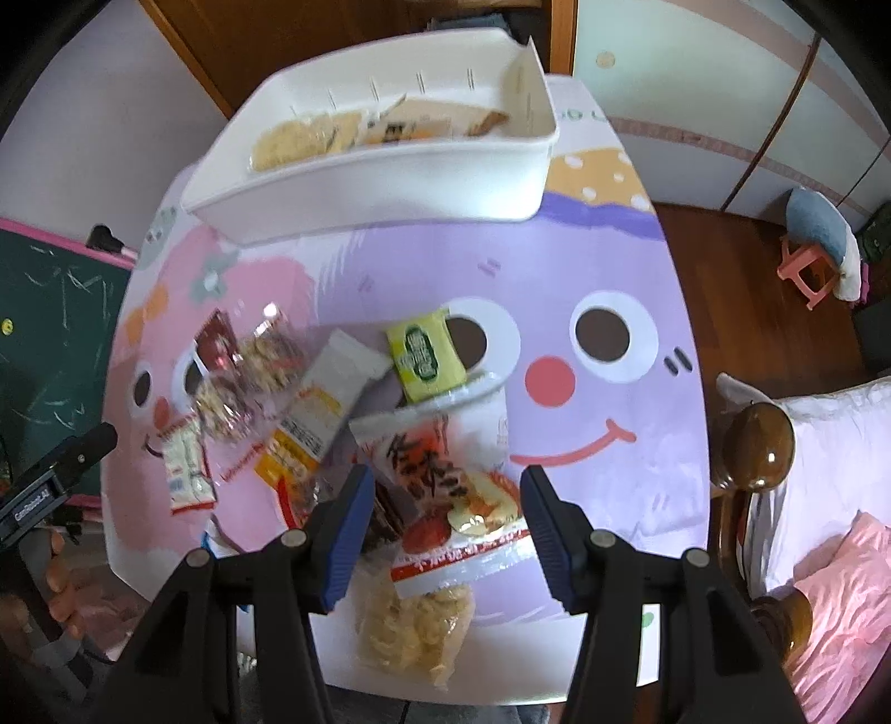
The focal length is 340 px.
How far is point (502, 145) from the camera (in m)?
0.158
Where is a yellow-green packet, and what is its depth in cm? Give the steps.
Position in the image: (425, 356)
Edges: (394, 366), (455, 348)
Span in pixels = sqrt((455 - 394)^2 + (366 - 348)^2) = 64 px
True span ≈ 4.0 cm
Distance = focal length * true span / span in pixels = 340 * 4.0 / 64 = 21.2 cm
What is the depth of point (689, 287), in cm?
88.3
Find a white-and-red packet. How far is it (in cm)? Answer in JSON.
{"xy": [445, 490], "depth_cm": 15.1}
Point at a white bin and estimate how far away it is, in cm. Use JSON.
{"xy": [389, 162], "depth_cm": 18.1}
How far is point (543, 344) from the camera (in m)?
0.219
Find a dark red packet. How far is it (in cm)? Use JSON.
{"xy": [218, 340], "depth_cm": 24.1}
